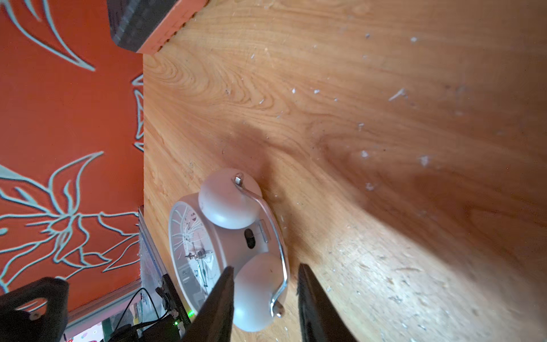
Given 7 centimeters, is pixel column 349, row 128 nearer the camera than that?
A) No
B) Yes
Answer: A
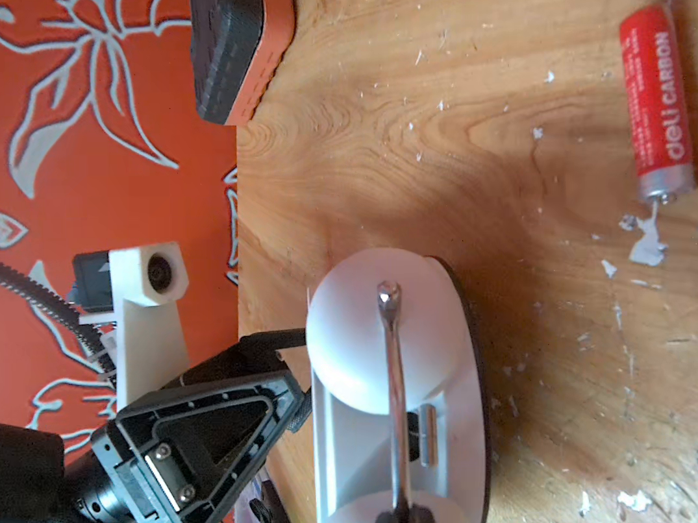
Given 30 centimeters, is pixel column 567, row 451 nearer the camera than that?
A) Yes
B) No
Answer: A
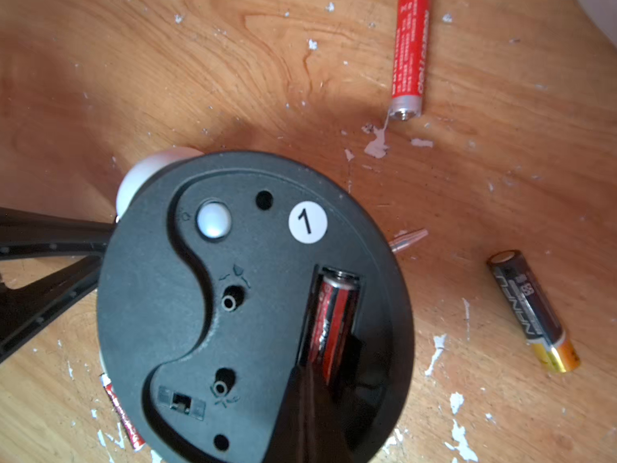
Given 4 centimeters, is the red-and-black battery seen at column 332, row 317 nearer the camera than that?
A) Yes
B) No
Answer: B
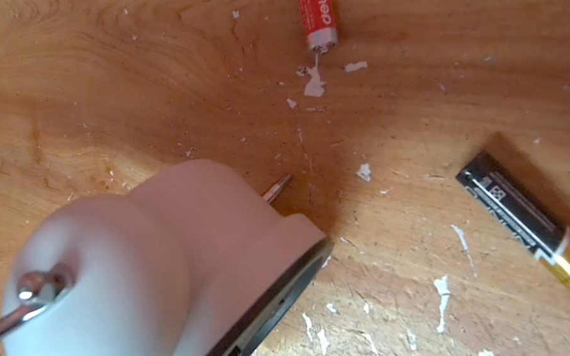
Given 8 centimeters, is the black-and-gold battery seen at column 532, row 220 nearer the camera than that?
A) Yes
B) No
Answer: B
